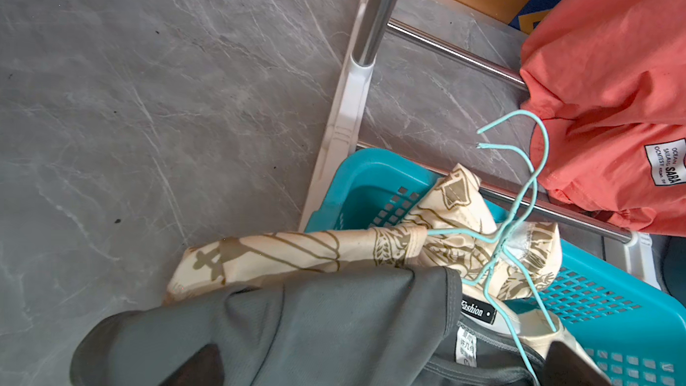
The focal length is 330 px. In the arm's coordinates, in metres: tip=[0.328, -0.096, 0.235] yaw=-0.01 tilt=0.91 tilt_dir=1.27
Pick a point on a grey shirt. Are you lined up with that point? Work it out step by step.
Grey shirt: at (333, 369)
Going straight down, the gripper lands at: (323, 340)
Error right in the image ≈ 0.007 m
Error up in the image ≈ -0.014 m
Image right, in the arm's axes = (cos(yaw), sin(yaw)) = (cos(-0.01), sin(-0.01)) = (1.000, -0.010)
Image up, in the arm's axes = (-sin(yaw), cos(yaw)) = (0.010, 1.000)
Move = error right × image right + error up × image up = 0.007 × (1.000, -0.010) + (-0.014) × (0.010, 1.000) = (0.007, -0.014) m
New position = tip + move = (0.328, -0.096) + (0.007, -0.014) = (0.335, -0.110) m
Distance to move = √(0.007² + (-0.014)²) = 0.016 m
Lined up (within 0.02 m)? 0.016 < 0.02, so yes
